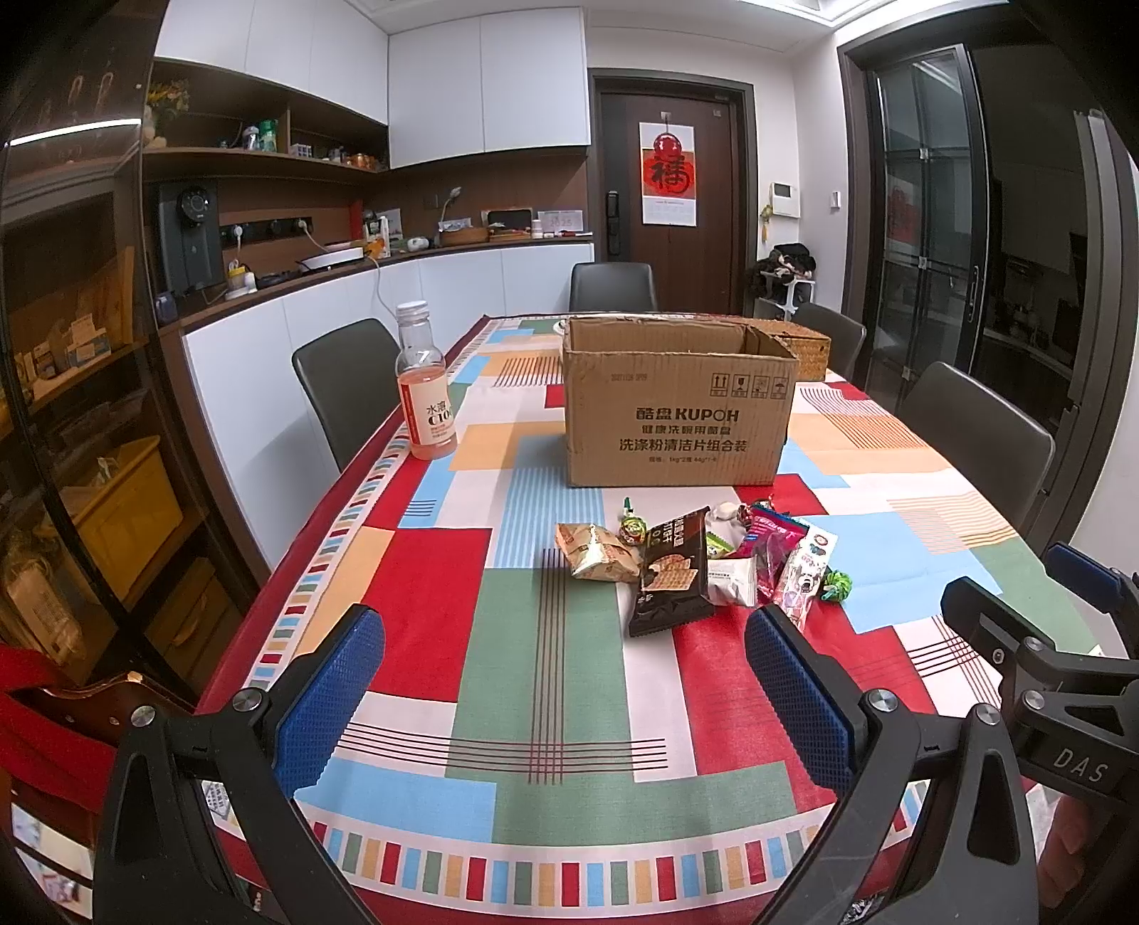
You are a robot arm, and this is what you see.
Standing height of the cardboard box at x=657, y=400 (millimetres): 149
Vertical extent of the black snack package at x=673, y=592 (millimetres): 42
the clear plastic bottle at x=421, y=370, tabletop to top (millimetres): 180
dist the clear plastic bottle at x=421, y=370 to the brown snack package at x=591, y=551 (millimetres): 311
